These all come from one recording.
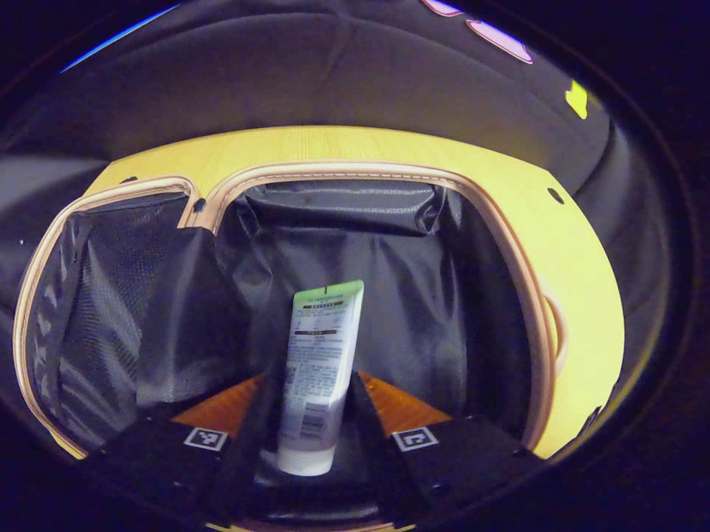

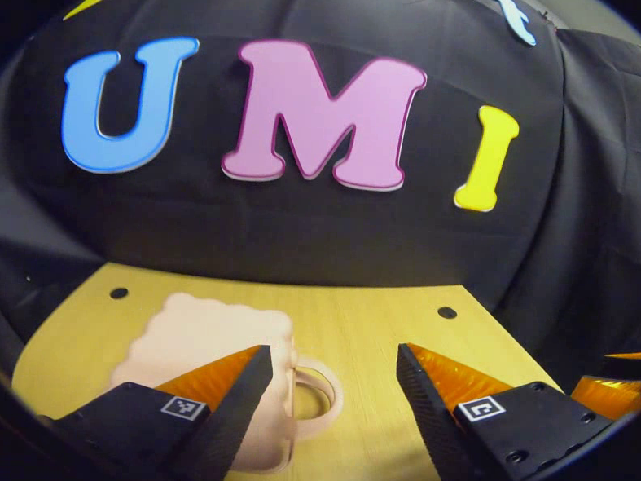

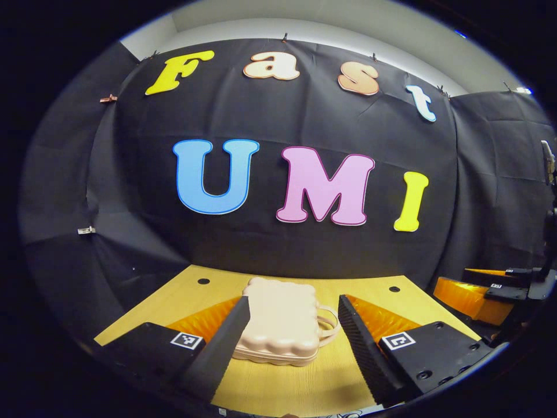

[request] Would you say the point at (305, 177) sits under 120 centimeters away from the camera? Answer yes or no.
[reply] Yes.
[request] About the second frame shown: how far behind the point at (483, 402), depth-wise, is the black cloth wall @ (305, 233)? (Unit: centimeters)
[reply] 53.2
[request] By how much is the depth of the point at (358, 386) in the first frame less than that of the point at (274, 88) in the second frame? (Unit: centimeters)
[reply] 27.2
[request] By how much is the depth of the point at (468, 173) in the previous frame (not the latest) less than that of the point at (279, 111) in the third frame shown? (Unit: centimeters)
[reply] 9.2
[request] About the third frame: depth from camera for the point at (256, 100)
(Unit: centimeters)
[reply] 63.3
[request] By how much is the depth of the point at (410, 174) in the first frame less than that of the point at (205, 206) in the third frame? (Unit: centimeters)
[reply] 50.3
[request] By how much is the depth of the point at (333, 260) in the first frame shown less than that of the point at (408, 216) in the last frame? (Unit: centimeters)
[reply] 52.7
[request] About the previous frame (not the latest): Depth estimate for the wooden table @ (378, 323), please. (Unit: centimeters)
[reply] 63.3
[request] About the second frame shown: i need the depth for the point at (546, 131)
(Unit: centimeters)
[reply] 50.4
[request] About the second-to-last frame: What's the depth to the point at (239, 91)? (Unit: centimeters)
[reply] 39.2
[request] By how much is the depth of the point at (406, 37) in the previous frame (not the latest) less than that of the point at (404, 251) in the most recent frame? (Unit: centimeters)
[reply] 40.4
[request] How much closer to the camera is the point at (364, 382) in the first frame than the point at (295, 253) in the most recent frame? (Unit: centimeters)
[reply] 66.0
